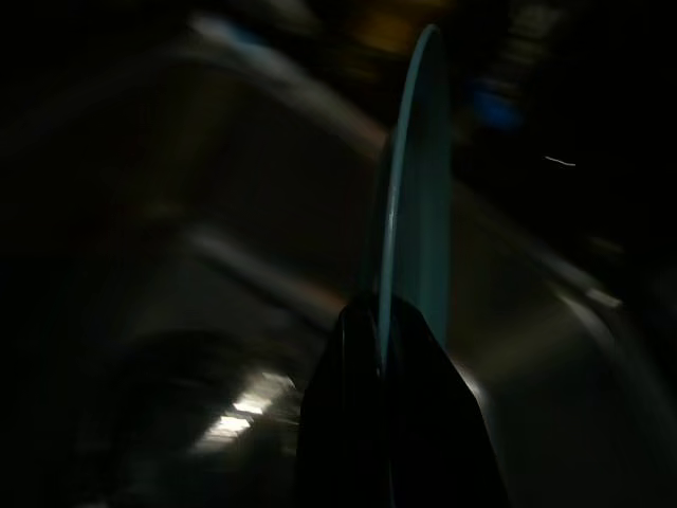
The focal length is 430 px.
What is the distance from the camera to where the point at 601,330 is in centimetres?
38.6

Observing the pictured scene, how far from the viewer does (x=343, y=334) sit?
85 mm

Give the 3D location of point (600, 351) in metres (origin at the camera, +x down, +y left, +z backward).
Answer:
(0.100, -0.235, -0.382)

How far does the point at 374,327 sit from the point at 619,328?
389 mm

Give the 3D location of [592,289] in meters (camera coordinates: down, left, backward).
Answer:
(0.045, -0.234, -0.391)

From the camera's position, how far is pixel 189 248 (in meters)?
0.41

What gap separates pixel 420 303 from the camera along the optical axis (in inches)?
8.81

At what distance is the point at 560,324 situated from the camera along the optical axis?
40.3 centimetres

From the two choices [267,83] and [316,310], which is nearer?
[267,83]

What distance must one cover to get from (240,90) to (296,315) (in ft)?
0.71

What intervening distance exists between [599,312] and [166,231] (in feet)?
1.31

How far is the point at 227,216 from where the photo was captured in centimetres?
41.5

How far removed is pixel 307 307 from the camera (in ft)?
1.45

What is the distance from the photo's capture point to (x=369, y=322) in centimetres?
8.8

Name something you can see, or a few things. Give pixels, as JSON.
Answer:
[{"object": "teal plate", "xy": [417, 192]}]

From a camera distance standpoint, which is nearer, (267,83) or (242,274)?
(267,83)

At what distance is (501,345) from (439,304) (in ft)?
0.77
